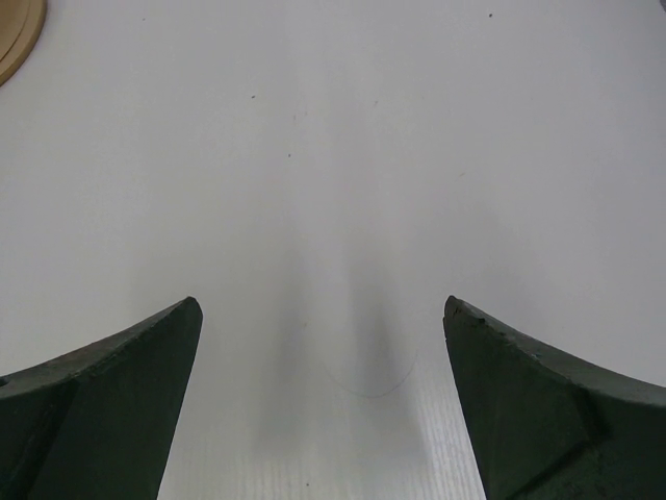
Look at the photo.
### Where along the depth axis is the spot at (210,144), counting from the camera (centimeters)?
28.9 centimeters

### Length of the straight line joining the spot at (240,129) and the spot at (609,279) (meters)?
0.257 meters

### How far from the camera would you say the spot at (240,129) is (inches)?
11.5 inches

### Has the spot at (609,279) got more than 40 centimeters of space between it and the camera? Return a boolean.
False

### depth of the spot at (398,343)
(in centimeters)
23.1 centimeters

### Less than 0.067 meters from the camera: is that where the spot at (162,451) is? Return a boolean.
False

